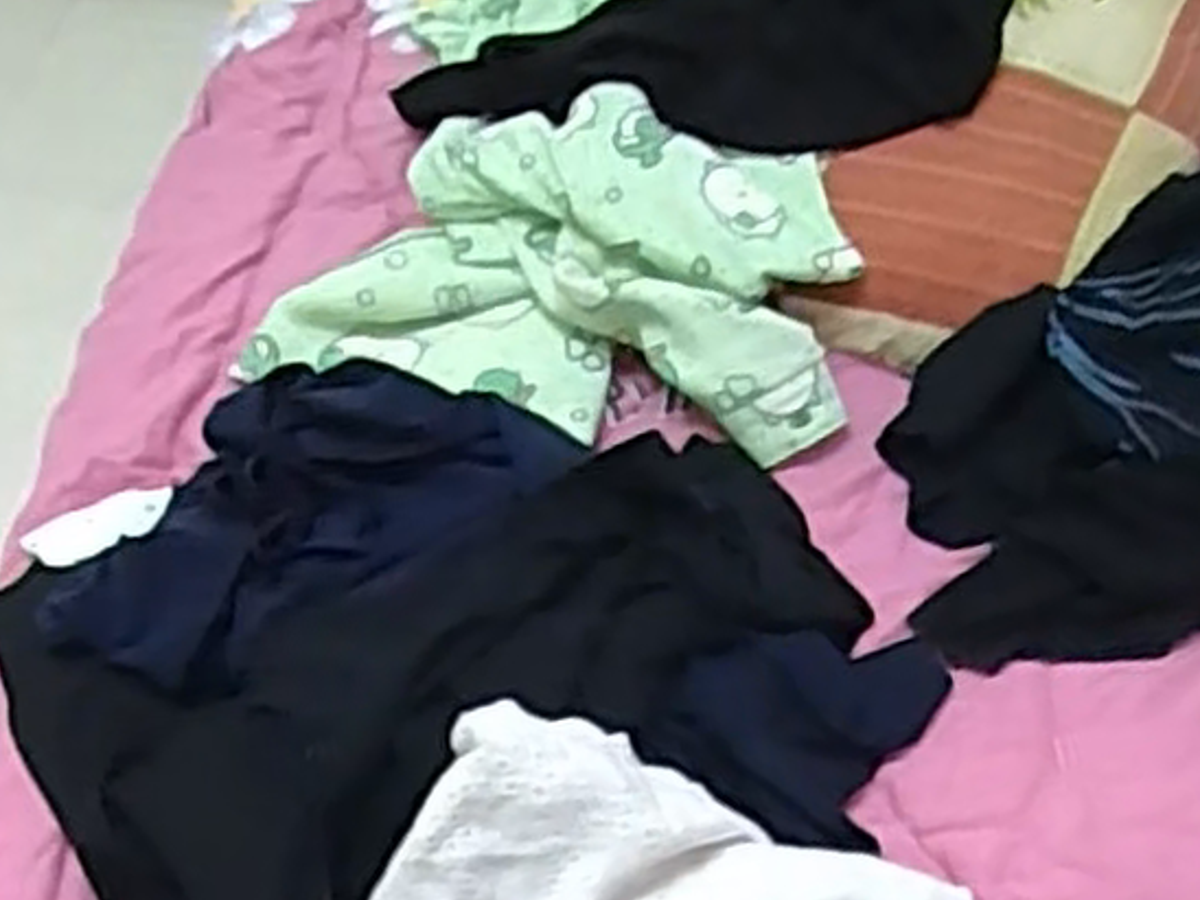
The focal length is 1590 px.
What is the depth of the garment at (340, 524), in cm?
80.9
